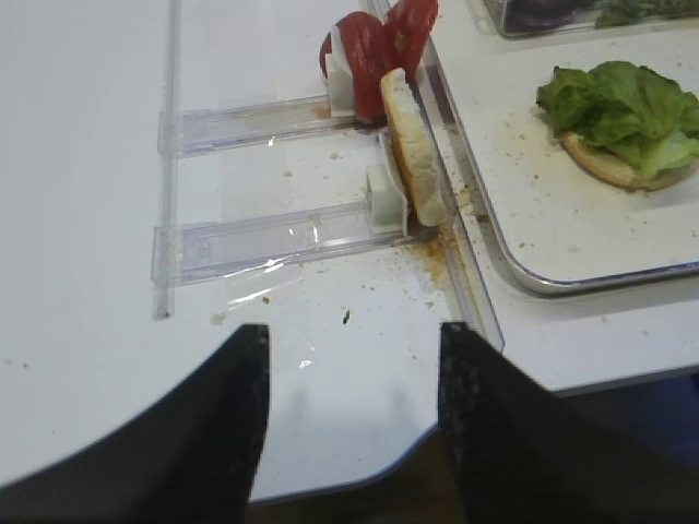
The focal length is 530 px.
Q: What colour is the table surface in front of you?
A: White
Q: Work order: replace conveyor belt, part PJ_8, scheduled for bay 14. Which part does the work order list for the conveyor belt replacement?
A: The work order lists part PJ_8.
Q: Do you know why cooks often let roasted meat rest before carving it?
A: Resting lets the juices settle back through the meat so that fewer run out when it is cut.
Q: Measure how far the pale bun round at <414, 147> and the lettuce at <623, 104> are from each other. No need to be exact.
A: Around 145 mm, point to point.
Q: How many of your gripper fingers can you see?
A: I can see two gripper fingers.
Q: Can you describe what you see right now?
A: I see a white table with a clear slotted rack holding a piece of bread and some red items, next to a tray with leafy lettuce on a bun, and two dark gripper fingers in the foreground.
